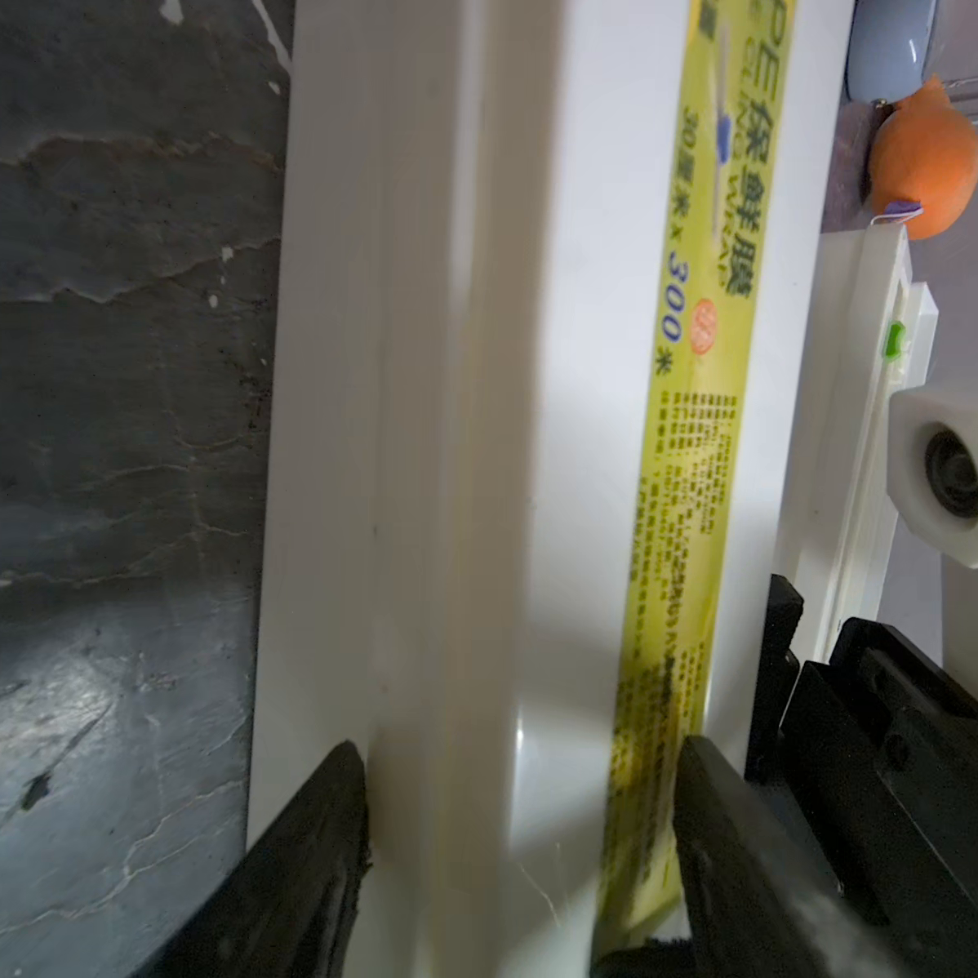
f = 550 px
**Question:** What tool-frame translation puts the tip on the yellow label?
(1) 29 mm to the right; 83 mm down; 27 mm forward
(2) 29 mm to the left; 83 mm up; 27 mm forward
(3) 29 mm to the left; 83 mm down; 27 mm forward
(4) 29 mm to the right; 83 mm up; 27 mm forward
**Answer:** (4) 29 mm to the right; 83 mm up; 27 mm forward

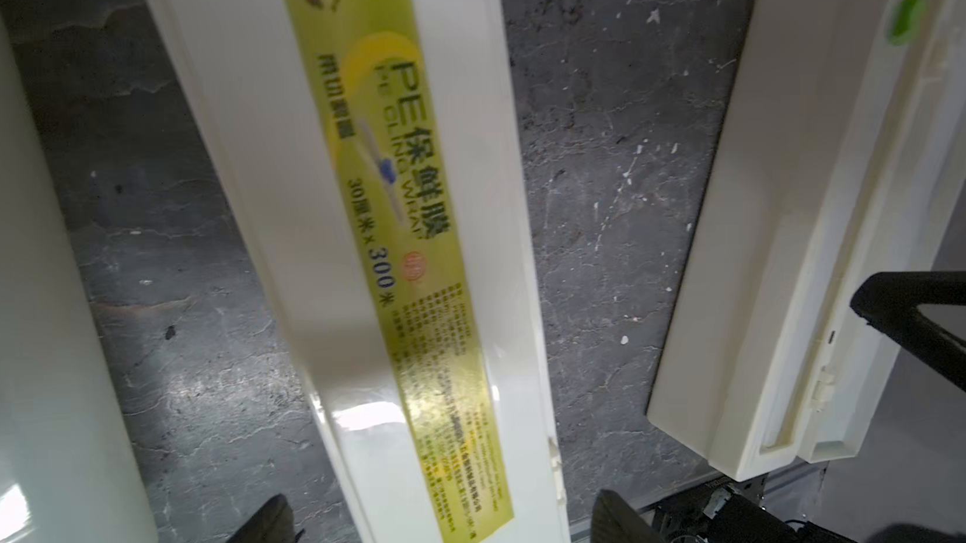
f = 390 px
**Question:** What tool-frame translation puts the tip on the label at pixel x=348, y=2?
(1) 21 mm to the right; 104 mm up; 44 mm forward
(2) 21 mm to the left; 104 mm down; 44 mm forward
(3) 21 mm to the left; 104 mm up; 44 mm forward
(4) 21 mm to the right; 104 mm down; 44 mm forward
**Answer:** (3) 21 mm to the left; 104 mm up; 44 mm forward

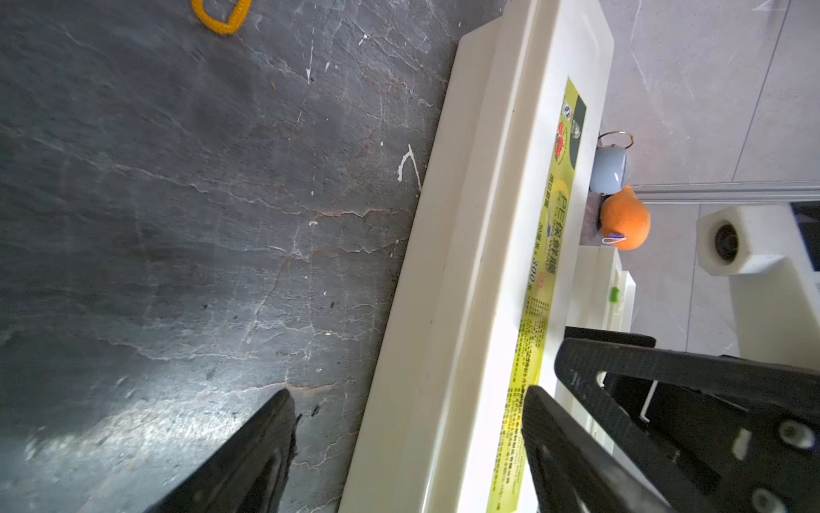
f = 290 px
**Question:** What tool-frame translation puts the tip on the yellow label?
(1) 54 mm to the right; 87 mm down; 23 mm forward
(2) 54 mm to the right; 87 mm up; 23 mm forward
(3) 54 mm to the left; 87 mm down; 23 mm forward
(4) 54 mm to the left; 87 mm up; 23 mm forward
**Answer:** (1) 54 mm to the right; 87 mm down; 23 mm forward

